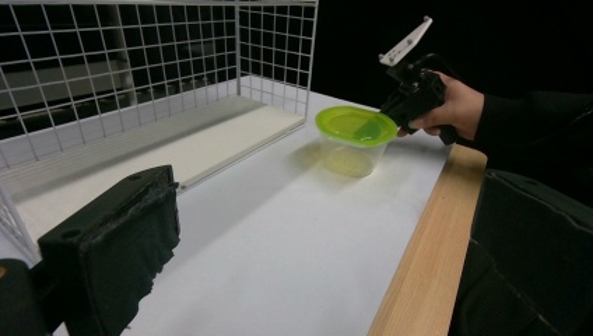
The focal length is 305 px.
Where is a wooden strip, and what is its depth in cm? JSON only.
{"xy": [420, 237], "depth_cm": 34.1}
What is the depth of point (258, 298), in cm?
23.3
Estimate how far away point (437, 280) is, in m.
0.289
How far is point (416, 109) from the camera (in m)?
0.407
